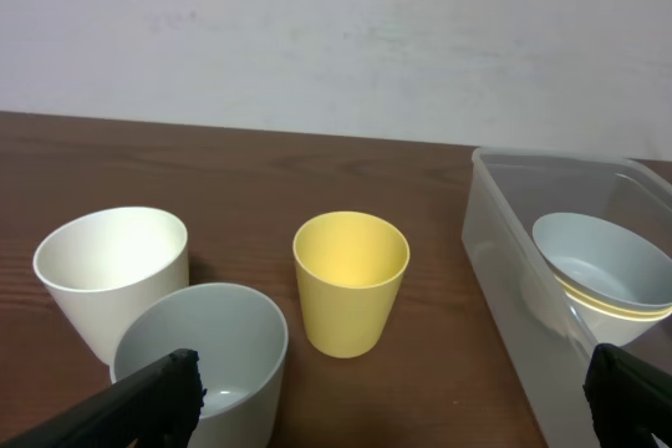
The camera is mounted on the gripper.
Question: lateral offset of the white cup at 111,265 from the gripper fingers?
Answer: 7.2 inches to the left

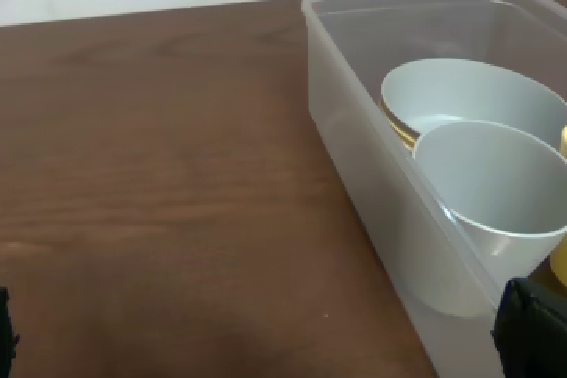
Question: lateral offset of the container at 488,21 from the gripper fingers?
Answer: 7.7 inches to the right

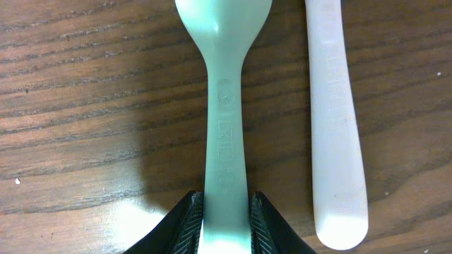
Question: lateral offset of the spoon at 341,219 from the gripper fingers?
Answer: 1.9 inches to the right

